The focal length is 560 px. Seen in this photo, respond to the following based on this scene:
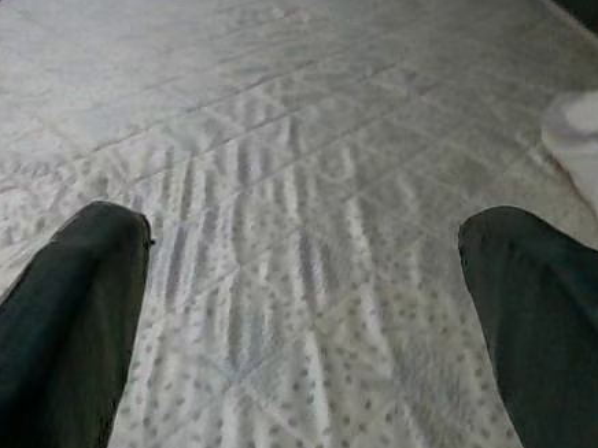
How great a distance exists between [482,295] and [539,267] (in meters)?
0.022

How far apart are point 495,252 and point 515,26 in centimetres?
121.1

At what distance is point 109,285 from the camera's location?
0.079 meters

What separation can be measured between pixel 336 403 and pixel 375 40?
2.555 feet

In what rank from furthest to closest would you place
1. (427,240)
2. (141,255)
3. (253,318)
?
(427,240)
(253,318)
(141,255)

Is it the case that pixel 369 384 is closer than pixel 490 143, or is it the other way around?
pixel 369 384

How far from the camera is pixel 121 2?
1129mm

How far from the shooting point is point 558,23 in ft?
3.874

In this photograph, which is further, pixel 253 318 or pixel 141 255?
pixel 253 318

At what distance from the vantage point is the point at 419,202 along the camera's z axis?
697 mm

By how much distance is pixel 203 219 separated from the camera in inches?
25.18

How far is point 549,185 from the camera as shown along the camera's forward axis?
0.750m

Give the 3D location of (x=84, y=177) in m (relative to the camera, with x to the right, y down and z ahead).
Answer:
(-0.270, -0.058, 0.683)

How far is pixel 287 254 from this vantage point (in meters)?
0.608

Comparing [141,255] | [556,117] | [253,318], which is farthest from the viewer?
[556,117]

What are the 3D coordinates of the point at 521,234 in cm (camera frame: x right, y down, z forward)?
(3.4, 0.2, 8.9)

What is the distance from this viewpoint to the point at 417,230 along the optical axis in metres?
0.657

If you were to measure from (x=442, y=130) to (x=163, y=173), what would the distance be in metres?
0.410

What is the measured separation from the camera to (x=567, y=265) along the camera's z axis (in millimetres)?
79

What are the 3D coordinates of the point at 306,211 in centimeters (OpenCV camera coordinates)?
(0.8, -1.5, 66.5)

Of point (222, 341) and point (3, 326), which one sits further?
point (222, 341)

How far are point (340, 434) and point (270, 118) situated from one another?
490 millimetres

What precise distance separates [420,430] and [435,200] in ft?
1.025
